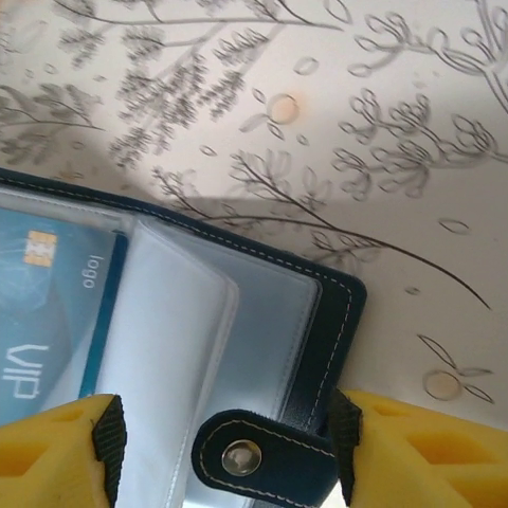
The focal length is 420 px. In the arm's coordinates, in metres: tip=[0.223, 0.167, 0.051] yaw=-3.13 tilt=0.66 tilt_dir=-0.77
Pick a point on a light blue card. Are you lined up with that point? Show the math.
Light blue card: at (13, 312)
Going straight down, the gripper lands at: (242, 400)
Offset right in the picture: about -0.078 m
Offset up in the picture: about 0.018 m
Picture right, in the arm's axes = (cos(yaw), sin(yaw)) = (cos(-3.13), sin(-3.13)) = (-1.000, -0.012)
Picture up, in the arm's axes = (-sin(yaw), cos(yaw)) = (0.012, -1.000)
Move = offset right * picture right + offset up * picture up = -0.078 * (-1.000, -0.012) + 0.018 * (0.012, -1.000) = (0.078, -0.017) m
Target = tip + move = (0.223, 0.167) + (0.078, -0.017) = (0.301, 0.150) m
Length of the move = sqrt(0.078^2 + (-0.017)^2) = 0.080 m
Lined up (within 0.02 m)? 0.080 >= 0.02, so no
